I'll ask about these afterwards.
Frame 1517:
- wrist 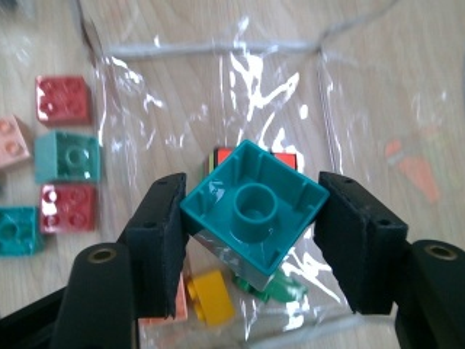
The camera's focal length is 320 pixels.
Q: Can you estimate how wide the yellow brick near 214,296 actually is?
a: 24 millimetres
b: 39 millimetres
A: a: 24 millimetres
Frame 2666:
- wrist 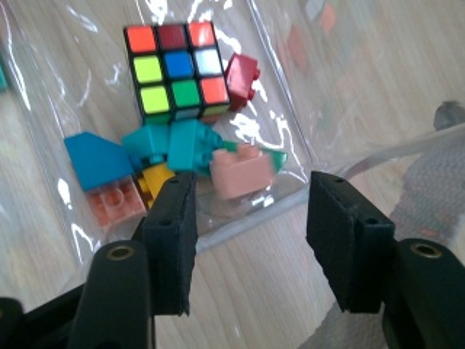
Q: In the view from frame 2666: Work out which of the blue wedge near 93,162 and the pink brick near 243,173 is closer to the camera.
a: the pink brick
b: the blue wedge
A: b: the blue wedge
